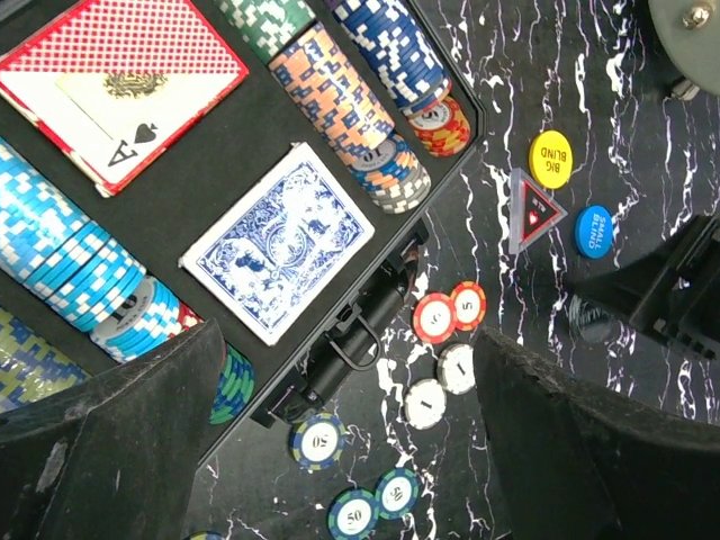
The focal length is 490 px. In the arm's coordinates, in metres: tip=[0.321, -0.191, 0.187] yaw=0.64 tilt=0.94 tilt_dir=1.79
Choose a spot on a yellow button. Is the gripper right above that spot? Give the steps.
Yellow button: at (550, 152)
Where the gripper would land: (237, 300)
Offset right in the picture ≈ 0.292 m
Offset up in the picture ≈ 0.111 m
Picture right, in the arm's axes = (cos(yaw), sin(yaw)) = (cos(0.64), sin(0.64)) = (0.802, 0.597)
Picture up, in the arm's axes = (-sin(yaw), cos(yaw)) = (-0.597, 0.802)
Move = offset right * picture right + offset up * picture up = 0.292 * (0.802, 0.597) + 0.111 * (-0.597, 0.802) = (0.168, 0.263) m
Target = tip + move = (0.321, -0.191) + (0.168, 0.263) = (0.489, 0.072) m
Distance to move = sqrt(0.168^2 + 0.263^2) = 0.312 m
Lined up (within 0.02 m)? 0.312 >= 0.02, so no
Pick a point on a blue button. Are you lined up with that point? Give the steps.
Blue button: at (593, 224)
Where the gripper would land: (237, 300)
Offset right in the picture ≈ 0.355 m
Offset up in the picture ≈ 0.050 m
Picture right, in the arm's axes = (cos(yaw), sin(yaw)) = (cos(0.64), sin(0.64)) = (0.802, 0.597)
Picture up, in the arm's axes = (-sin(yaw), cos(yaw)) = (-0.597, 0.802)
Move = offset right * picture right + offset up * picture up = 0.355 * (0.802, 0.597) + 0.050 * (-0.597, 0.802) = (0.255, 0.252) m
Target = tip + move = (0.321, -0.191) + (0.255, 0.252) = (0.576, 0.061) m
Distance to move = sqrt(0.255^2 + 0.252^2) = 0.359 m
Lined up (within 0.02 m)? 0.359 >= 0.02, so no
